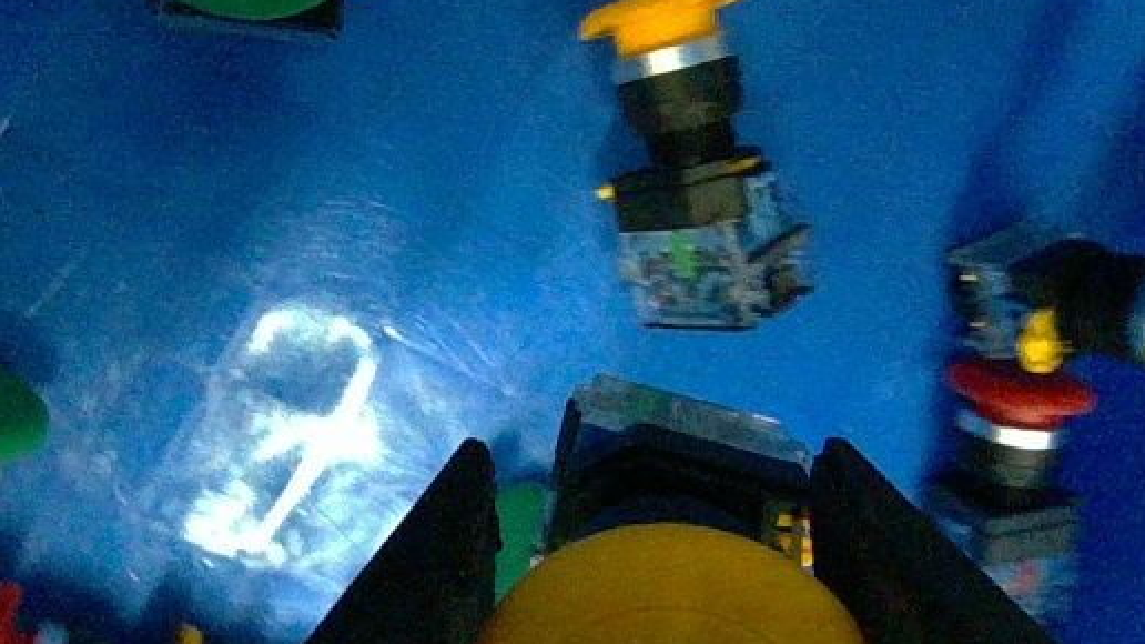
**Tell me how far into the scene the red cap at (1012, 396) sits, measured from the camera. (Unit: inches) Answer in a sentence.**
In this image, the depth of the red cap at (1012, 396) is roughly 9 in.

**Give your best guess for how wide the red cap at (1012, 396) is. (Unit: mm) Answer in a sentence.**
To grasp the red cap at (1012, 396), the gripper must open about 14 mm.

